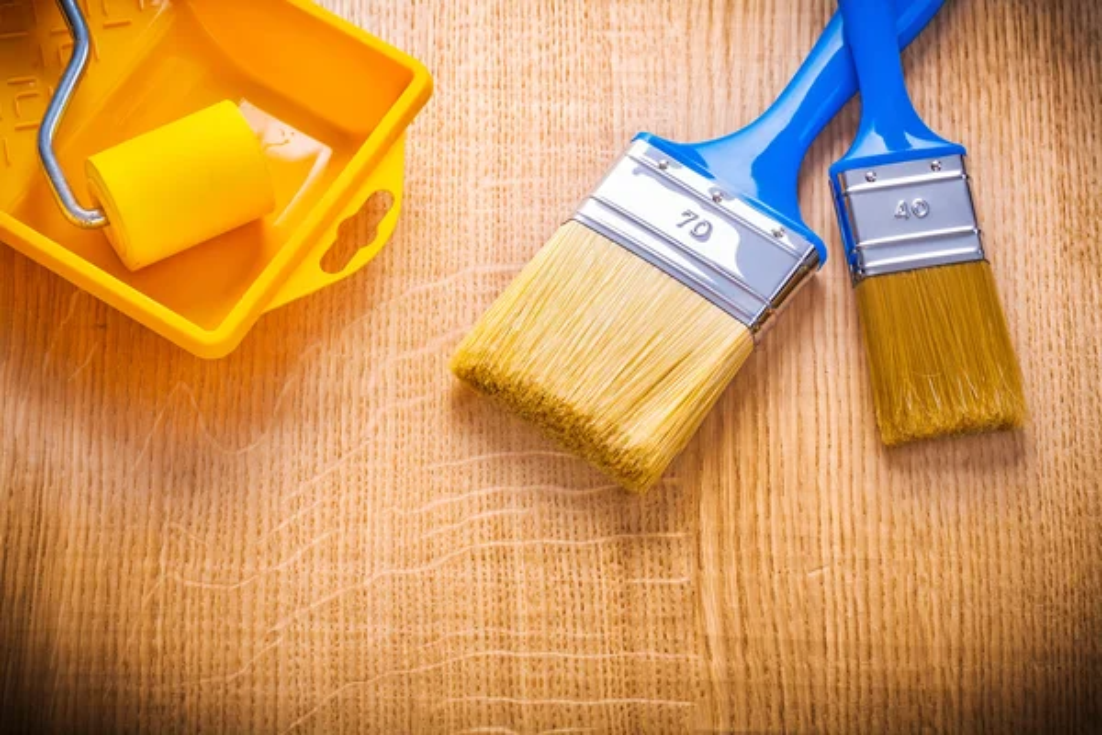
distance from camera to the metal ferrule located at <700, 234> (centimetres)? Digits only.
49.4

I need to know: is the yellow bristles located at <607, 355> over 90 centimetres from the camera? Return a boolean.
false

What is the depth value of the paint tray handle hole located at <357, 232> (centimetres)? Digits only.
52.4

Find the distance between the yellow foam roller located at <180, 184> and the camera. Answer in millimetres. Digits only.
482

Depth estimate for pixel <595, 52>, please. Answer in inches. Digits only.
21.0

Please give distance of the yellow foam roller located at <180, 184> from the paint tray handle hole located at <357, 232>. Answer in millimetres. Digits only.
65

